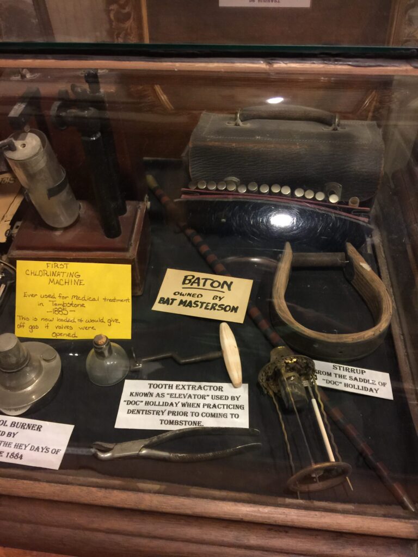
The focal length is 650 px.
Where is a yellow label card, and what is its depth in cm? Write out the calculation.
Location: (73, 299)
Endpoints: (16, 298), (131, 302)
Size in pixels = sqrt((131 - 16)^2 + (302 - 298)^2) = 115 px
Actual size: about 12.7 cm
Depth = focal length * actual size / size in pixels = 650 * 12.7 / 115 = 71.8 cm
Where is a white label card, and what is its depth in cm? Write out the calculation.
Location: (182, 404)
Endpoints: (119, 404), (247, 404)
Size in pixels = 247 - 119 = 128 px
Actual size: about 13.2 cm
Depth = focal length * actual size / size in pixels = 650 * 13.2 / 128 = 67.0 cm
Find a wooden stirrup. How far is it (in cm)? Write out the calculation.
Location: (330, 340)
Endpoints: (277, 267), (380, 342)
Size in pixels = sqrt((380 - 277)^2 + (342 - 267)^2) = 127 px
Actual size: about 14.1 cm
Depth = focal length * actual size / size in pixels = 650 * 14.1 / 127 = 72.2 cm
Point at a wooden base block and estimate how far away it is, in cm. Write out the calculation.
Location: (88, 241)
Endpoints: (14, 237), (149, 243)
Size in pixels = sqrt((149 - 14)^2 + (243 - 237)^2) = 135 px
Actual size: about 15.0 cm
Depth = focal length * actual size / size in pixels = 650 * 15.0 / 135 = 72.2 cm
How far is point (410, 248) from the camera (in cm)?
79.6
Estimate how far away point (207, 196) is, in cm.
79.7
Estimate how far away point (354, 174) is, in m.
0.757
